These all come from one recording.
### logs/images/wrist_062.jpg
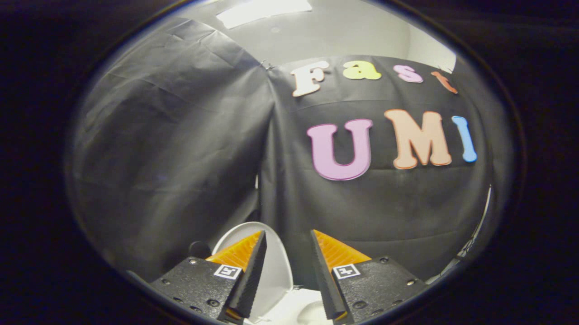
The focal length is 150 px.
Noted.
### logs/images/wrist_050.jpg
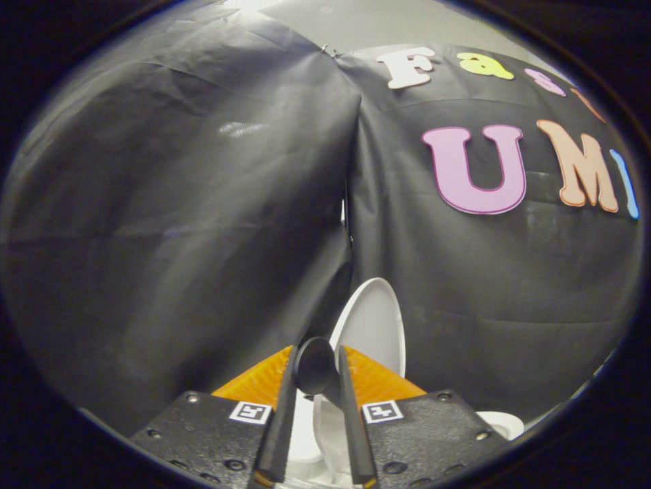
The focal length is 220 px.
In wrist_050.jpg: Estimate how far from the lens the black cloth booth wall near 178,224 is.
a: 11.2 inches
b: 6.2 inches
a

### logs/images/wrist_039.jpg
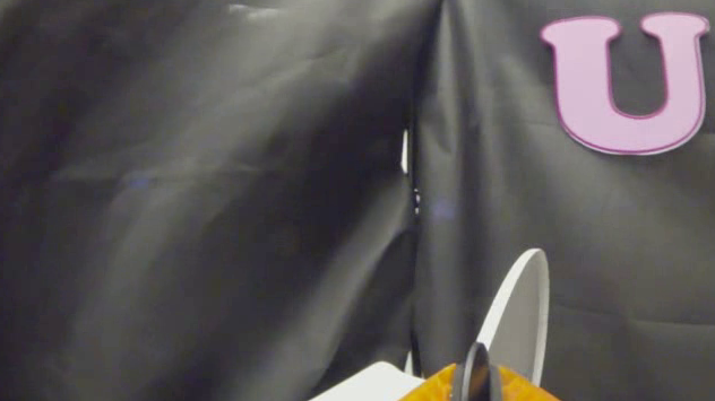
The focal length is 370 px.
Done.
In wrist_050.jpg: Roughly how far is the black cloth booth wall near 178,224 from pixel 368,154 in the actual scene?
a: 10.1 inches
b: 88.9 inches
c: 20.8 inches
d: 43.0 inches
c

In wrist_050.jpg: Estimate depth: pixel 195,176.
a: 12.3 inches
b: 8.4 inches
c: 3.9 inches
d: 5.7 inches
a

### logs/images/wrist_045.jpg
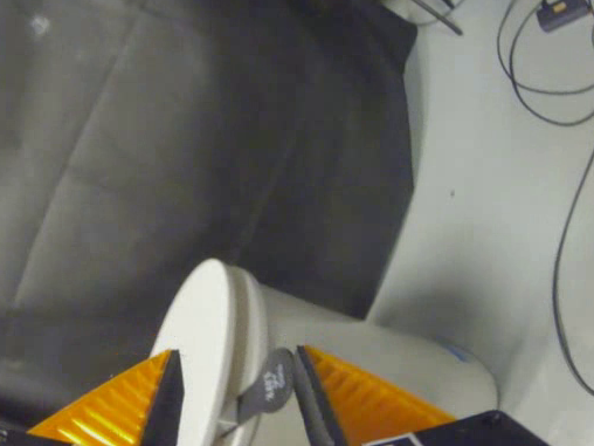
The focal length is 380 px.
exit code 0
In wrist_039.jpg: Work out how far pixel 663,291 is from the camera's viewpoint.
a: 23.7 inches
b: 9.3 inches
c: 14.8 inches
c

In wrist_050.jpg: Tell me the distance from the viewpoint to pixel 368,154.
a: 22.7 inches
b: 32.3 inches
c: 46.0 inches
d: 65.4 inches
a

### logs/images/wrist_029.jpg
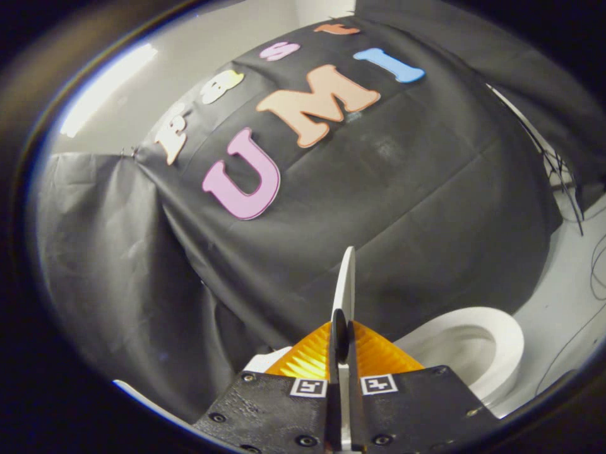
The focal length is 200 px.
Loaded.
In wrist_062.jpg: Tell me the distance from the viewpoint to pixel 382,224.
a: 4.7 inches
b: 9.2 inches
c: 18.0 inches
c

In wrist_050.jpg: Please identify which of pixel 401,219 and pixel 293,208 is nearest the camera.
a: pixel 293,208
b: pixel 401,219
a

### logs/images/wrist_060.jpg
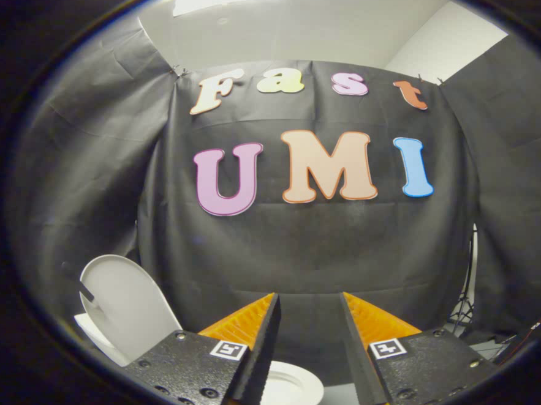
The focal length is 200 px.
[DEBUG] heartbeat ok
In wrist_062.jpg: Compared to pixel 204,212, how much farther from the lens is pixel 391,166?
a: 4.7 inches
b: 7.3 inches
a

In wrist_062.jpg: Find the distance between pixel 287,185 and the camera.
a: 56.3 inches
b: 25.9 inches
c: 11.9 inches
b

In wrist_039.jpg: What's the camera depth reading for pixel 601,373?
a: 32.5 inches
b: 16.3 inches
b

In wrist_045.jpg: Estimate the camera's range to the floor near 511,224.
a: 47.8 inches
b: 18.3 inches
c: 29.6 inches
b

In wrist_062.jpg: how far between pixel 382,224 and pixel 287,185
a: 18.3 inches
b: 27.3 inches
a

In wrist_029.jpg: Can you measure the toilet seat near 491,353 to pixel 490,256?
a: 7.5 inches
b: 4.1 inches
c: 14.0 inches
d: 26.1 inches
c

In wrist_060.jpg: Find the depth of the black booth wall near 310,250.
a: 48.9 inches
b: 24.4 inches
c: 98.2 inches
b

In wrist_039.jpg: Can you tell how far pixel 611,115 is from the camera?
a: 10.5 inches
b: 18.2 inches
b

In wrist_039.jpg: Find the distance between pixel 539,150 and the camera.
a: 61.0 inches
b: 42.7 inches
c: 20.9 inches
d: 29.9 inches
c

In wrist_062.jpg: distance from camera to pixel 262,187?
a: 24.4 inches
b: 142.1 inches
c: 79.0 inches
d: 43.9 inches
a

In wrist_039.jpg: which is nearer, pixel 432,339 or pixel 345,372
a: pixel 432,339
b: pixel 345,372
b

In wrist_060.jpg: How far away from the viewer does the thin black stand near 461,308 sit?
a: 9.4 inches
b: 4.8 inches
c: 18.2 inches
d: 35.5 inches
c

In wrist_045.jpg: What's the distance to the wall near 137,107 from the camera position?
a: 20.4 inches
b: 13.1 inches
a

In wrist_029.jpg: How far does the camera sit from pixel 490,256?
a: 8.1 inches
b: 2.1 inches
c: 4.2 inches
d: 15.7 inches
d

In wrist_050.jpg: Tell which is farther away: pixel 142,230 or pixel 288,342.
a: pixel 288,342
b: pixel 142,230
a

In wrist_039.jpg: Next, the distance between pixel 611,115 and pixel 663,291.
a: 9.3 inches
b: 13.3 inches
b

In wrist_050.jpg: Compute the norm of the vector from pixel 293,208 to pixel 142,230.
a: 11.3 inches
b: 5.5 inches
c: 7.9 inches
a

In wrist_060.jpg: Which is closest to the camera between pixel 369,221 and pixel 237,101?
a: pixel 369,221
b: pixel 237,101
a

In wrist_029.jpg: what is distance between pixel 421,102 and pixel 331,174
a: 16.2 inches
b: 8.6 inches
a

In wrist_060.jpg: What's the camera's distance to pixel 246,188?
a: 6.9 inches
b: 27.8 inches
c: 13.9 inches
b

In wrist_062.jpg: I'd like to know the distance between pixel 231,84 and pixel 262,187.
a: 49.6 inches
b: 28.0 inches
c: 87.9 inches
b

